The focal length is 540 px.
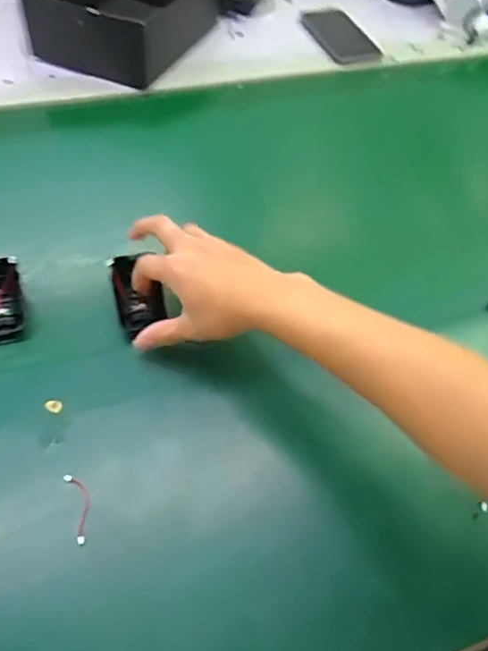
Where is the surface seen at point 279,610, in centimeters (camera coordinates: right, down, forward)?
(2.6, 21.3, 40.6)

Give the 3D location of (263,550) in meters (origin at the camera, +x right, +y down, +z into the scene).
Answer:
(0.015, 0.175, 0.424)

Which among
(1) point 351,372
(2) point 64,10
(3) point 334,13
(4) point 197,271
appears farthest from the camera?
(3) point 334,13

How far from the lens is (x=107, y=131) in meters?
0.822

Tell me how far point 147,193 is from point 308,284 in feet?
1.764

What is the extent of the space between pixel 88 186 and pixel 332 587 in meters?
0.691

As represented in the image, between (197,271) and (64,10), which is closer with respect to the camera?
(197,271)

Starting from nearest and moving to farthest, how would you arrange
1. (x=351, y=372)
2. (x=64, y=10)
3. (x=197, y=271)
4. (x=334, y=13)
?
1. (x=351, y=372)
2. (x=197, y=271)
3. (x=64, y=10)
4. (x=334, y=13)

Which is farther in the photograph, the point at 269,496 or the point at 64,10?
the point at 64,10

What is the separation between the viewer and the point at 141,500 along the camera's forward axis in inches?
16.42

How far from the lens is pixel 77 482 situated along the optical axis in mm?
411

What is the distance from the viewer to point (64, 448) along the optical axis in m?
0.423

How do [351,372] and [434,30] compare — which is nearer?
[351,372]

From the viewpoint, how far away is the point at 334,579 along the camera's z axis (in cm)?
41.8

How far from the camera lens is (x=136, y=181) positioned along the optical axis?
86.0cm

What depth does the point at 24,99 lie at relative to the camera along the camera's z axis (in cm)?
73.0

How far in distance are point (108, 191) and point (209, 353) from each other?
481 millimetres

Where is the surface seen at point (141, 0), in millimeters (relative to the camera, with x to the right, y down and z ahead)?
(-154, -491, 828)

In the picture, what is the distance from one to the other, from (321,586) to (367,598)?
0.118 feet

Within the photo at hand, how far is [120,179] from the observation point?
2.820ft

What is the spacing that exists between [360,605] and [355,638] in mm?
23

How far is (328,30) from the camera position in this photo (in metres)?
0.850

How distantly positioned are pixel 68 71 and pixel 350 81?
399 mm
